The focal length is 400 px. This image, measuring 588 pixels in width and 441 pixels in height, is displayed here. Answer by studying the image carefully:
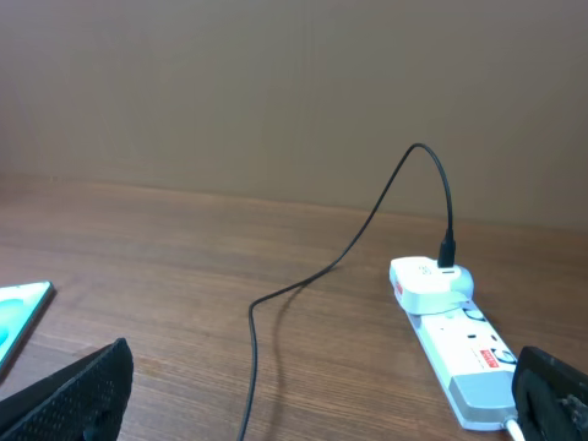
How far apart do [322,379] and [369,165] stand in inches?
14.29

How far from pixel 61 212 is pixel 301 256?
1.368 ft

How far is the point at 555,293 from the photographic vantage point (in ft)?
1.362

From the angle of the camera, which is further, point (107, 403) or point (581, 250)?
point (581, 250)

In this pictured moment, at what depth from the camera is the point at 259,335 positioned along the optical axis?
38.1 cm

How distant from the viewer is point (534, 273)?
451 mm

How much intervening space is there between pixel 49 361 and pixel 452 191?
52.9 cm

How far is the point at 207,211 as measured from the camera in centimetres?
64.9

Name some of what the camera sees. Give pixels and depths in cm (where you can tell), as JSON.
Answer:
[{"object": "socket", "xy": [463, 355], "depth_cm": 31.0}, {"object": "plain wall", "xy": [301, 85], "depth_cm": 58.9}, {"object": "cable", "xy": [358, 237]}]

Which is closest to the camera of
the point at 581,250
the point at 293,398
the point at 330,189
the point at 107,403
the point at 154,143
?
the point at 107,403

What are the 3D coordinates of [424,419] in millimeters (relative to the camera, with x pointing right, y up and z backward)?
(97, -148, -288)

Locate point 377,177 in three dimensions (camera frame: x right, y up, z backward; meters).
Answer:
(0.131, 0.067, -0.609)

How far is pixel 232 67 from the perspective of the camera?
2.013 feet

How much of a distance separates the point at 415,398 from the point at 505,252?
281 millimetres

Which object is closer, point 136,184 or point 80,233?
point 80,233

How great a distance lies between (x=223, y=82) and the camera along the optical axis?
62.8 centimetres

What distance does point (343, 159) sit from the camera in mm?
615

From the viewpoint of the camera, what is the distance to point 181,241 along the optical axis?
0.560 m
